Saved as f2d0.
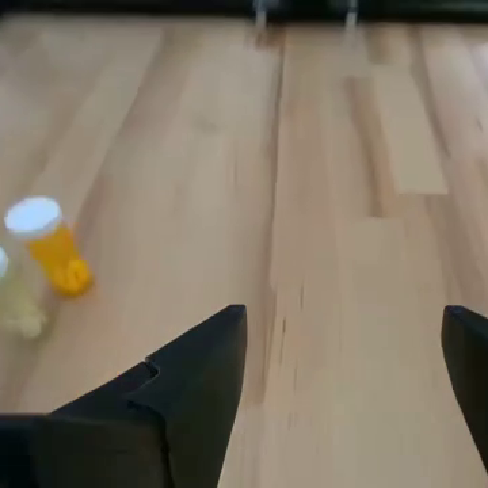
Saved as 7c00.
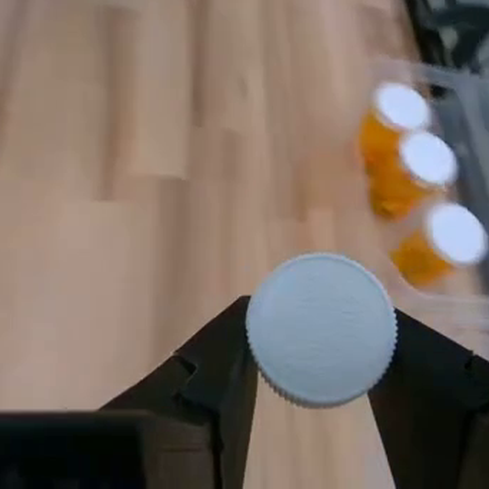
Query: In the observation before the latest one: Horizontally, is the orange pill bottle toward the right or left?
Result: Left
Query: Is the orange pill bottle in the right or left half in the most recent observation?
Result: Right
